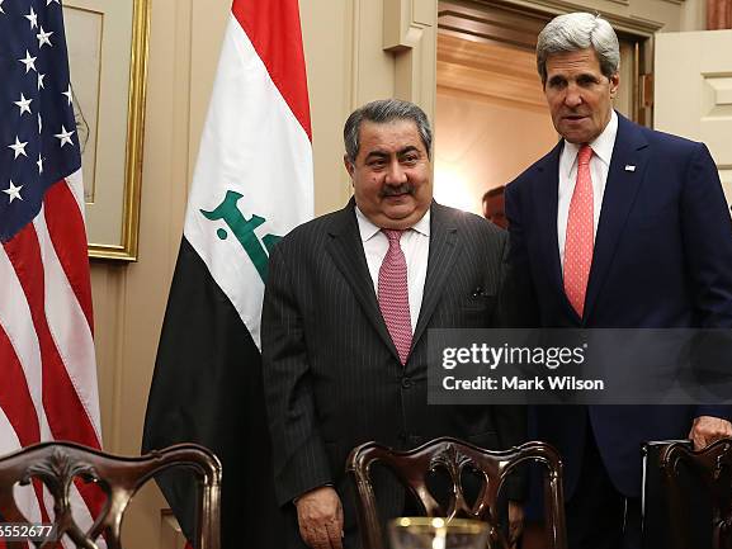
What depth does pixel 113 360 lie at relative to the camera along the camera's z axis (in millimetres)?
3317

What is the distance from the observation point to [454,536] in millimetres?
1148

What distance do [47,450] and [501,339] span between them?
123 cm

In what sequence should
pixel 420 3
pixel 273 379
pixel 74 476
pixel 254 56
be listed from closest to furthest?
pixel 74 476 < pixel 273 379 < pixel 254 56 < pixel 420 3

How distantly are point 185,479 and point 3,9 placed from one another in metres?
1.26

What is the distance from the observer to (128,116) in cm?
333

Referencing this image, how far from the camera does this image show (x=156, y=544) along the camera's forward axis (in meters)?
3.35

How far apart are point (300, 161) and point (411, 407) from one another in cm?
91

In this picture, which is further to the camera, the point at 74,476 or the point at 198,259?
the point at 198,259

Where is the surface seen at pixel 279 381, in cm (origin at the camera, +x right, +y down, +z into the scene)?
(-20, 24, 257)

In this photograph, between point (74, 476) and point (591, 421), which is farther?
point (591, 421)

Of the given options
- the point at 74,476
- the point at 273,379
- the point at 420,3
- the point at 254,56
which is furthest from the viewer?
the point at 420,3

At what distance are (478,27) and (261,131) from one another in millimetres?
1731

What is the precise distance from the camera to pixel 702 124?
4533 millimetres

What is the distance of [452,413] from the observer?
2.58m

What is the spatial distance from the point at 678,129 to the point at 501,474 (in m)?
2.82

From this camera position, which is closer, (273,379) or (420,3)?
(273,379)

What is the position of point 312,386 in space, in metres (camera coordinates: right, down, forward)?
(-0.12, 0.26, 2.62)

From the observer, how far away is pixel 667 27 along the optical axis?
481 cm

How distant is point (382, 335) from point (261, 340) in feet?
0.97

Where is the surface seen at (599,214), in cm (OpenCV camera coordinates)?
(55, -14, 268)

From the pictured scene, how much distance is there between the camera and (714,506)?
83.3 inches

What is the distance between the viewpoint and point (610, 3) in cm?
460
